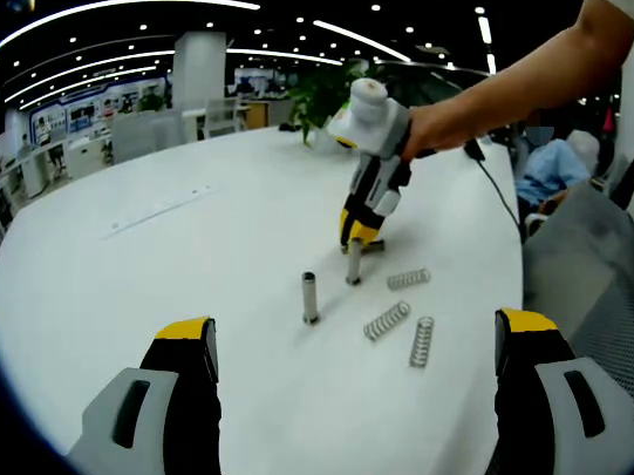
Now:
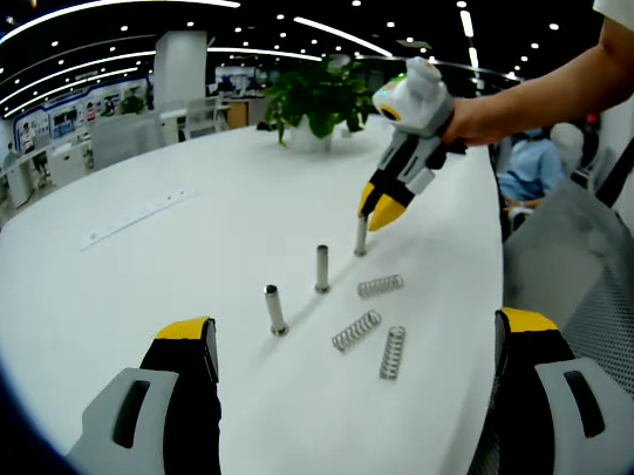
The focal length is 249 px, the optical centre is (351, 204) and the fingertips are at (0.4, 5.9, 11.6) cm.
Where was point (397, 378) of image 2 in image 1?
[426, 366]
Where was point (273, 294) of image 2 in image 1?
[311, 281]
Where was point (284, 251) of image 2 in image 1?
[304, 247]
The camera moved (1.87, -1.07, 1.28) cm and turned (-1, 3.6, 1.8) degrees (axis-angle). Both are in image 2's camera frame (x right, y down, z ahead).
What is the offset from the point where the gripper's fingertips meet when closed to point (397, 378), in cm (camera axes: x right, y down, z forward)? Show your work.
Match in image 1: (426, 366)
Lens distortion: too large to triangulate
Depth ~ 17.5 cm
Right of the camera ~ 4.0 cm
Down from the camera ~ 15.1 cm
Offset = (right, down, depth) - fingertips = (4.0, 15.1, 17.5) - (0.4, 5.9, 11.6) = (3.6, 9.2, 5.9) cm
Between the fingers? no
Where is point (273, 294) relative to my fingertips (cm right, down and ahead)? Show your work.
Match in image 1: (311, 281)
Lens distortion: too large to triangulate
Depth ~ 18.3 cm
Right of the camera ~ -6.2 cm
Down from the camera ~ 7.2 cm
Offset = (right, down, depth) - fingertips = (-6.2, 7.2, 18.3) - (0.4, 5.9, 11.6) = (-6.6, 1.3, 6.7) cm
Between the fingers? no
